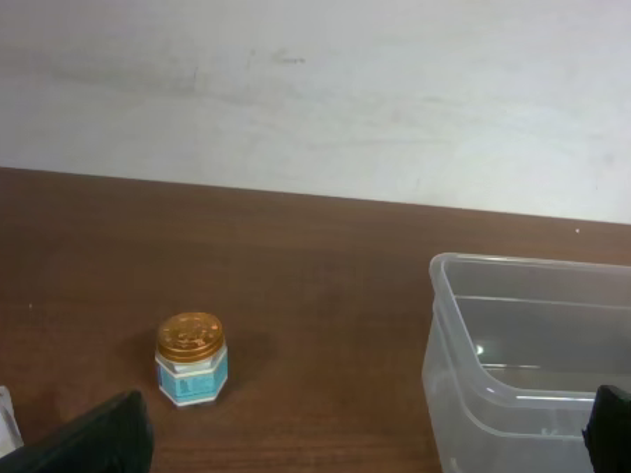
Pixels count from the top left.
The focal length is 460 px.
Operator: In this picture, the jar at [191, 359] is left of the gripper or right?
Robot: left
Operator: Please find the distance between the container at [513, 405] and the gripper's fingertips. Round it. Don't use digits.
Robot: six inches
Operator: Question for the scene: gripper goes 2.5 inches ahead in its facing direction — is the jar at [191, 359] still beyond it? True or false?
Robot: true
